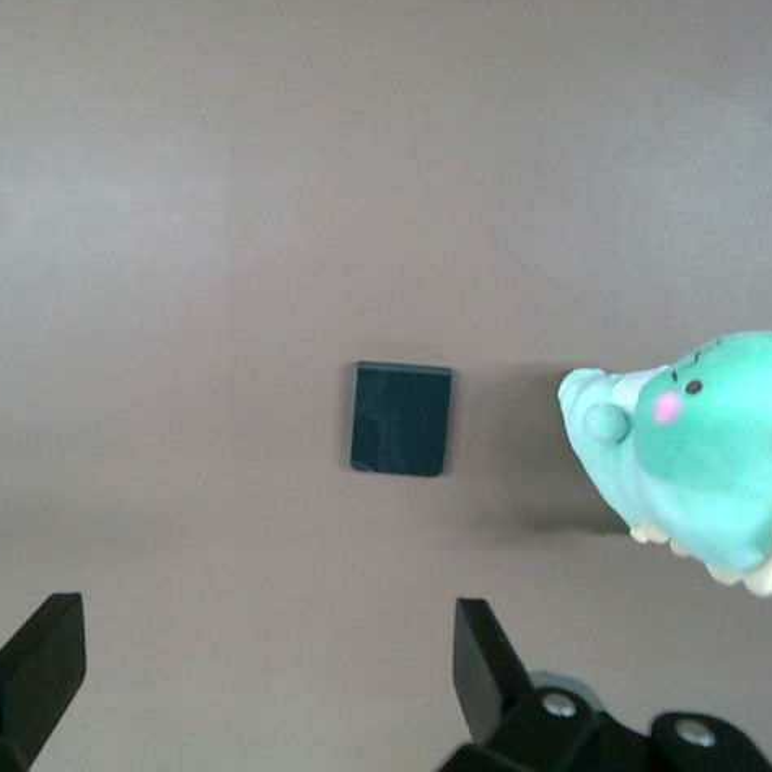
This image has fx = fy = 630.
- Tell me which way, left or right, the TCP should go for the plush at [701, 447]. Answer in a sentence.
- To grasp the plush at [701, 447], the jaws have to slide right.
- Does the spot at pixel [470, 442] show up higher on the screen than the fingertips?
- Yes.
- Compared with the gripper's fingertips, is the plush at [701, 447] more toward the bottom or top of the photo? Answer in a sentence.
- The plush at [701, 447] is closer to the top edge than the gripper's fingertips.
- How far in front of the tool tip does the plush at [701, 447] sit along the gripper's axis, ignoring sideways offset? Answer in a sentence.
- The approach-axis offset between the TCP and the plush at [701, 447] is 14.5 cm.
